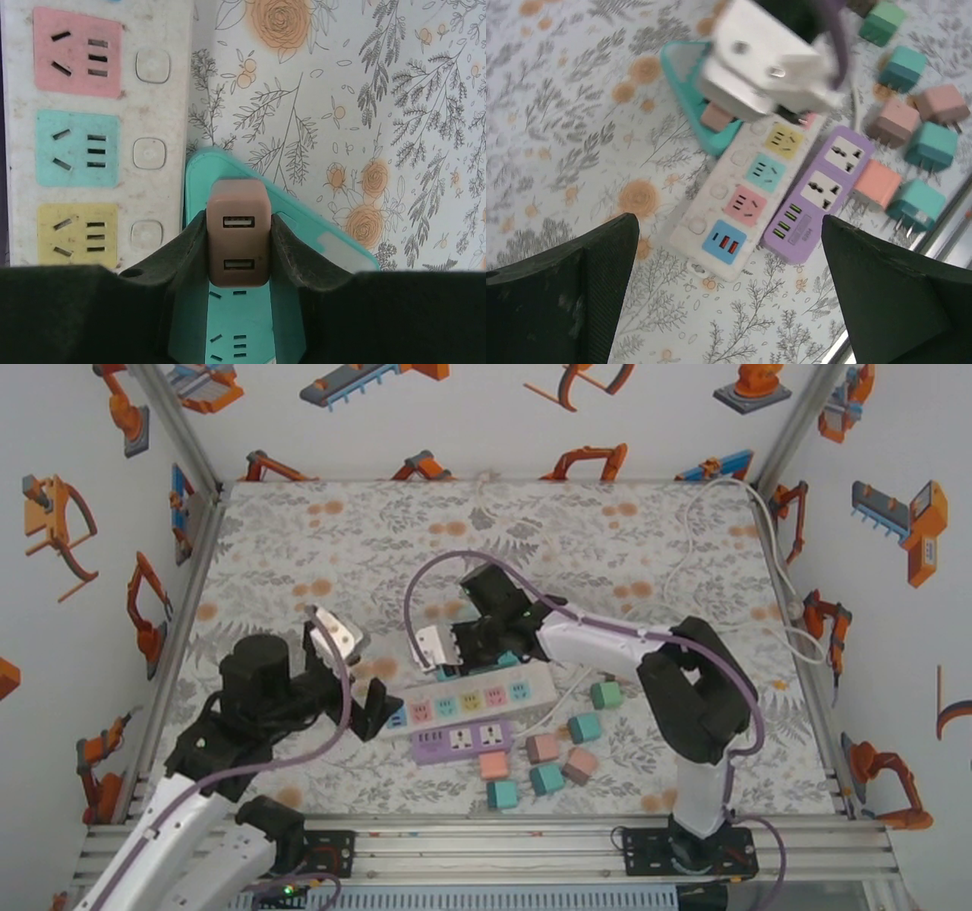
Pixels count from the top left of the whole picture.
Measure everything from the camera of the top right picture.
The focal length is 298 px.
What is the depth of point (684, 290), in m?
0.31
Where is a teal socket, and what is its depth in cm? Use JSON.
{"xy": [682, 70], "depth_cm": 33.5}
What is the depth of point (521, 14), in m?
0.41
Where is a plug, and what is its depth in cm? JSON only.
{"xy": [716, 117], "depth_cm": 29.1}
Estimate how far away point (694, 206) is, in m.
0.30
